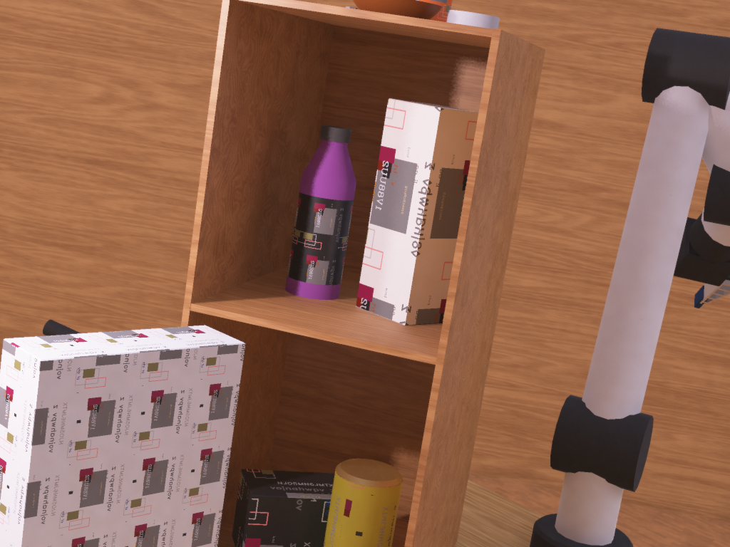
As far as I can tell, the bowl at pixel [400, 8] is 1042 millimeters from the camera.
The distance between the lens and the box at pixel [281, 508] is 1118 millimeters.
From the camera's viewpoint, the farther of the spot at pixel [665, 40] and the bottle at pixel [323, 219] is the spot at pixel [665, 40].
The depth of the spot at pixel [703, 362] is 3605 millimeters.
Relative to the camera, the spot at pixel [306, 220] sits at a depth of 1092 millimeters.
The depth of the spot at pixel [185, 478] is 909 millimeters.
The estimated distance from the bowl at pixel [400, 8] to the bottle at pixel [323, 219] is 211 millimeters.
As the crow flies, the box at pixel [281, 508] to the spot at pixel [607, 275] is 2626 millimeters.
